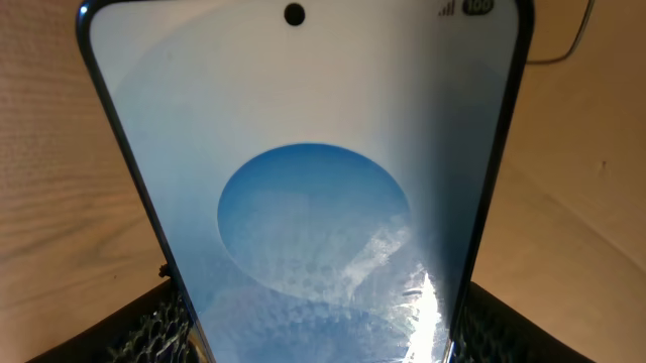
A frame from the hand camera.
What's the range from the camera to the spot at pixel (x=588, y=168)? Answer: Around 74.1 cm.
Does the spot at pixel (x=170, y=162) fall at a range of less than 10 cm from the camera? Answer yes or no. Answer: Yes.
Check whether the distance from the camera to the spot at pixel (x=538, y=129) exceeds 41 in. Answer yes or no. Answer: No.
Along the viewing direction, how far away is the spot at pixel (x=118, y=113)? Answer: Around 6.4 cm.
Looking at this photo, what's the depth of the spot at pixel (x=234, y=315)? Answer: Around 8.7 cm.
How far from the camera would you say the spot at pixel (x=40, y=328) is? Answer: Around 24.7 cm.
